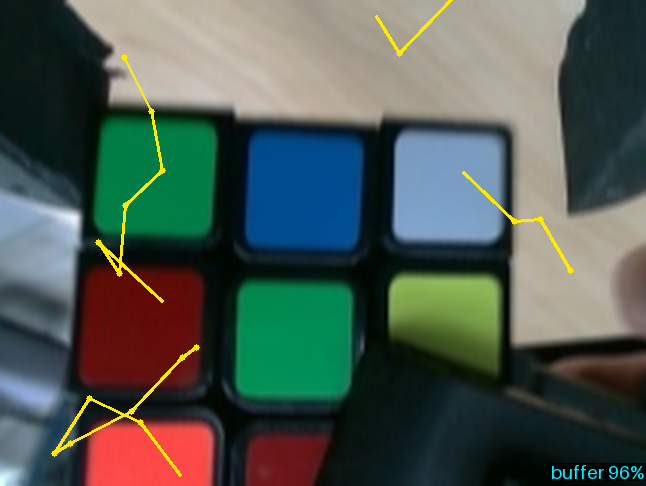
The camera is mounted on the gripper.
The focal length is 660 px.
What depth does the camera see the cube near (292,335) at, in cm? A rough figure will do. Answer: 9
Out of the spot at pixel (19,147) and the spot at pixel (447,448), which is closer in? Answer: spot at pixel (447,448)
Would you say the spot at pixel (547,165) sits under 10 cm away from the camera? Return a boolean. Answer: false
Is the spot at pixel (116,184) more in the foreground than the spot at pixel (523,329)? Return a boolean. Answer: true
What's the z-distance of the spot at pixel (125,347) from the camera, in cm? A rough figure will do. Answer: 8
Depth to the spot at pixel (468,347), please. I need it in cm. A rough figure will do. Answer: 7
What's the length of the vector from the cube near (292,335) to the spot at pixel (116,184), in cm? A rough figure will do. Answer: 4
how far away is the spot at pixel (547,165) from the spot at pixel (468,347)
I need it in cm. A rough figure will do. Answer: 26
